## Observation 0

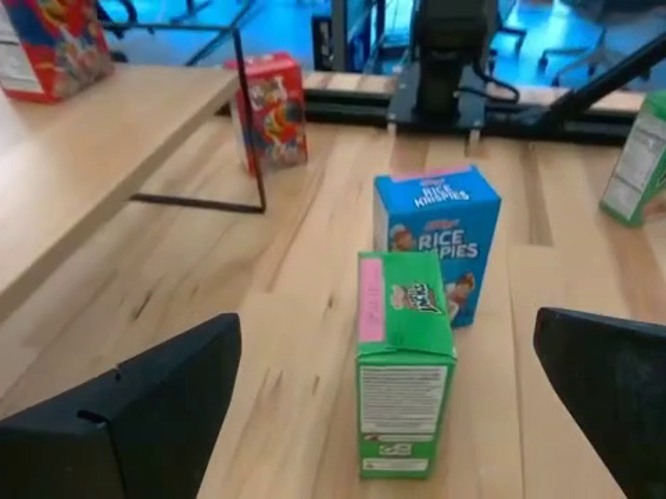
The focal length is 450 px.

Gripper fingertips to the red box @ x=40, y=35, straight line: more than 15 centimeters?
Yes.
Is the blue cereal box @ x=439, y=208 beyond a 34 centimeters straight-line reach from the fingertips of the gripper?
No.
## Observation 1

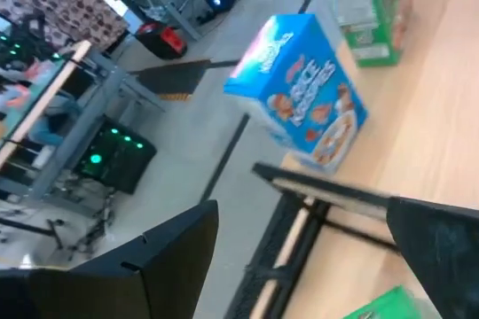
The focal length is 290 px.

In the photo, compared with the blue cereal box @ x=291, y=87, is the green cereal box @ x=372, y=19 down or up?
Up.
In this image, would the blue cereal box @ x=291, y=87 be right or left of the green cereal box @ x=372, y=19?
Left.
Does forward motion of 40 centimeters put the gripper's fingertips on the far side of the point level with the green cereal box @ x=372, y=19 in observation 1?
Yes.
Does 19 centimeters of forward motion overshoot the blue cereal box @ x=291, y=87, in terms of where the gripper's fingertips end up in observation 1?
Yes.
